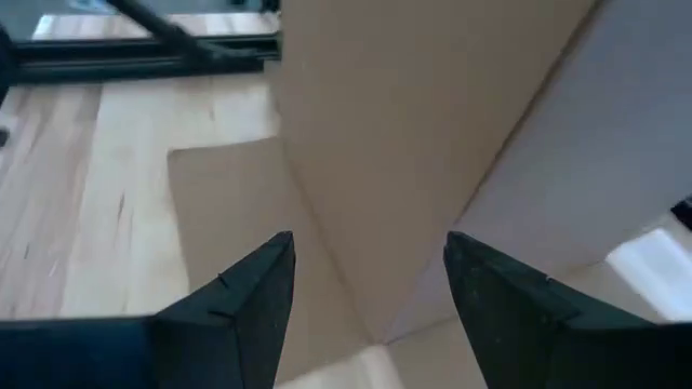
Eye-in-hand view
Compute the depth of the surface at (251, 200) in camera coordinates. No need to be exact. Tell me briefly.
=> Roughly 14 inches.
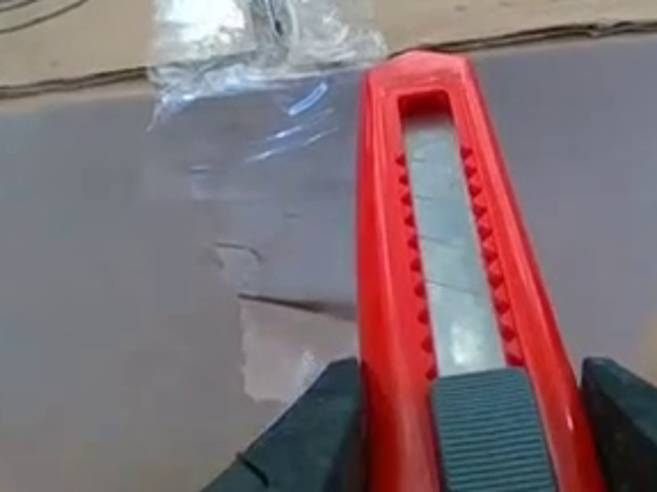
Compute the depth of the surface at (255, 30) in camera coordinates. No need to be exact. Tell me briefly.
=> Roughly 6 inches.
